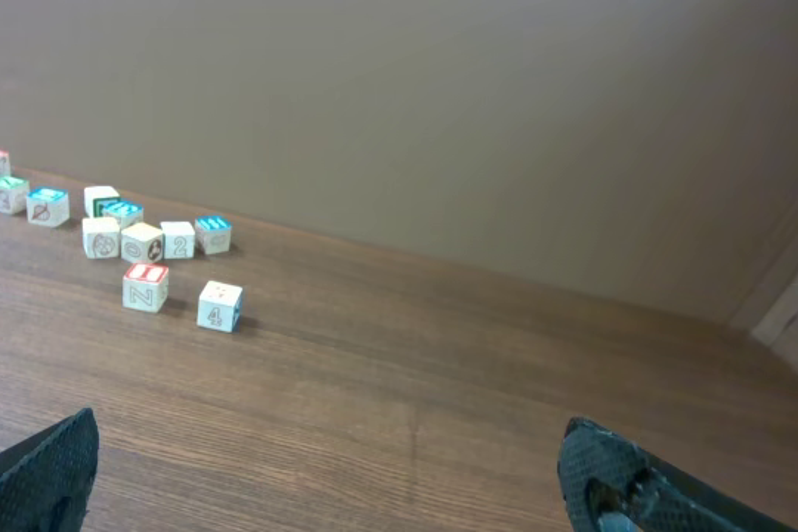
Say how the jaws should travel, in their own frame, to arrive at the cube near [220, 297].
Left: 9.2 cm, down: 11.9 cm, forward: 27.8 cm
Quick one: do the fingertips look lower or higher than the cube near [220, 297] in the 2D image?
Lower
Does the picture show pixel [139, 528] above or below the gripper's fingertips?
Below
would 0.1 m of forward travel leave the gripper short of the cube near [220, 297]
Yes
